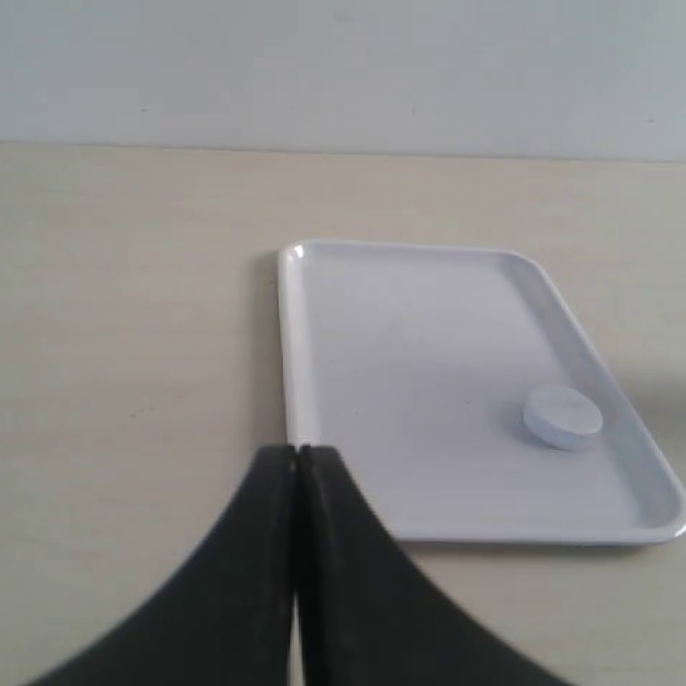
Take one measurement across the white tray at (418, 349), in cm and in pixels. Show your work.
Actual span ≈ 19.3 cm
Edges: (284, 388), (624, 397)
Span in the image = √((624 − 284)² + (397 − 388)²) = 340 px
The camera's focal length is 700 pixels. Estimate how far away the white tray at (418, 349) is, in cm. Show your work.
Distance from the camera = focal length × actual span ÷ span in the image = 700 × 19.3 ÷ 340 = 39.7 cm
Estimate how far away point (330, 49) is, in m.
0.602
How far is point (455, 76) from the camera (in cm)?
63.3
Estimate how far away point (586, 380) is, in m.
0.416
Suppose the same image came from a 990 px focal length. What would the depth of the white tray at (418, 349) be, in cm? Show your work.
Distance from the camera = focal length × actual span ÷ span in the image = 990 × 19.3 ÷ 340 = 56.2 cm
